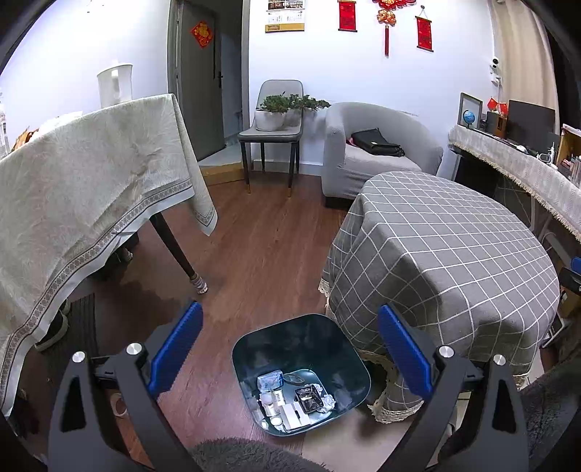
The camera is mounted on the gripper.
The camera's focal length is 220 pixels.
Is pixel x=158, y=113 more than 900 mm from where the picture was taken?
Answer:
No
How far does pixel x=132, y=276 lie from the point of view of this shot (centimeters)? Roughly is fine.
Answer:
89 cm
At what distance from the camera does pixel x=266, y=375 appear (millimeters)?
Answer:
537 mm
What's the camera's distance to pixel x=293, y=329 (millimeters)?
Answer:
467 mm
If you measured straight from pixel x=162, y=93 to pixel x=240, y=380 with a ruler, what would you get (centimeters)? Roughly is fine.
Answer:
235 cm
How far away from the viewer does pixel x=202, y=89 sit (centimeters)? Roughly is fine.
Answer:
201 cm
